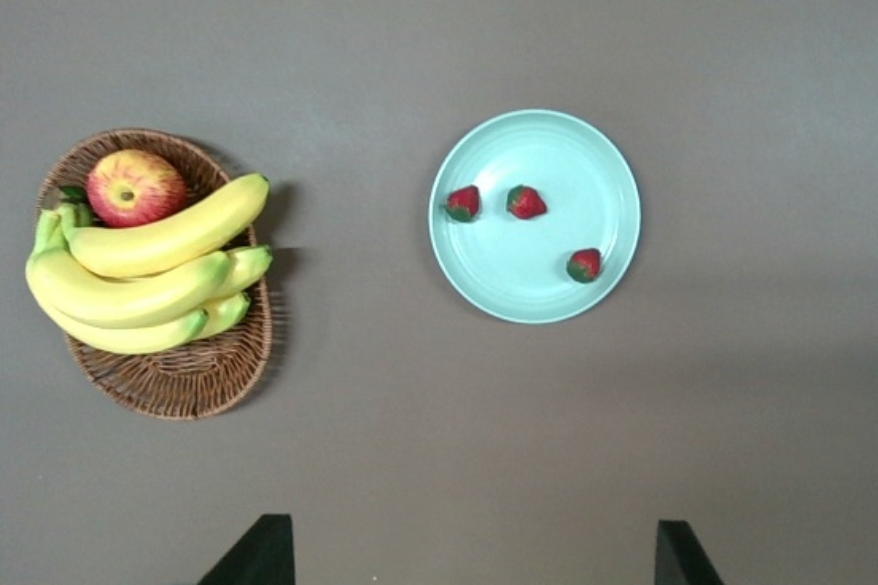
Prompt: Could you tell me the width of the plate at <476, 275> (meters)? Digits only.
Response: 0.201

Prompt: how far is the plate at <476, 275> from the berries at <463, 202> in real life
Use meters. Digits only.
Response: 0.075

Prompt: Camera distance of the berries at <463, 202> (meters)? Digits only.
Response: 0.570

